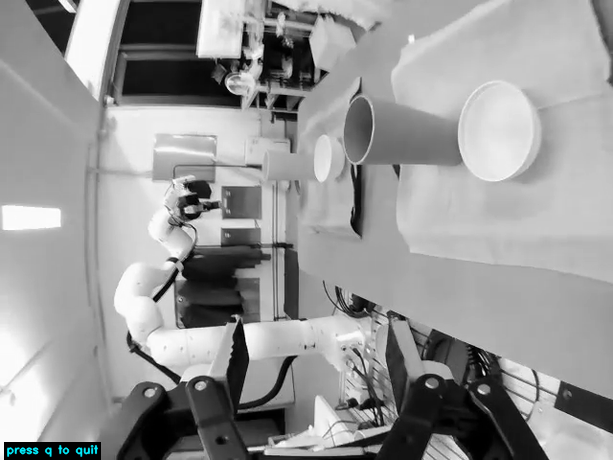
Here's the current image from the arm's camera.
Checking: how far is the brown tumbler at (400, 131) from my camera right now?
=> Roughly 0.40 meters.
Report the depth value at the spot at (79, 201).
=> Roughly 3.35 meters.
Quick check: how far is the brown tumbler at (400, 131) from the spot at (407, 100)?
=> Roughly 0.19 meters.
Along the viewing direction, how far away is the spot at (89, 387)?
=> Roughly 3.00 meters.
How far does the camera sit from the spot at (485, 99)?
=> Roughly 0.35 meters.
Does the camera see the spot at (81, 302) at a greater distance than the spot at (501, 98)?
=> Yes.
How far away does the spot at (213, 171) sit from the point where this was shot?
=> Roughly 4.48 meters.
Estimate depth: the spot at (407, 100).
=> Roughly 0.55 meters.
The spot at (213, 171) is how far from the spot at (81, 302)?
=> Roughly 2.37 meters.
